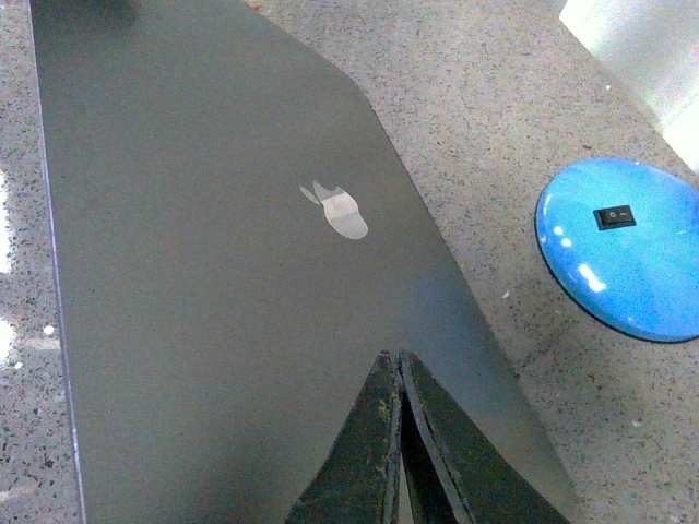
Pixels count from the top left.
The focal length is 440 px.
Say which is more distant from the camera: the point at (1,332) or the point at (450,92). the point at (450,92)
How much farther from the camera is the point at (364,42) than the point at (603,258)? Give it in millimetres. 102mm
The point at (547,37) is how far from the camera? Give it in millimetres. 407mm
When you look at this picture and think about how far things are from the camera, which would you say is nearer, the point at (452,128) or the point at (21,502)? the point at (21,502)
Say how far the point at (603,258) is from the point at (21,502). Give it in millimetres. 330mm
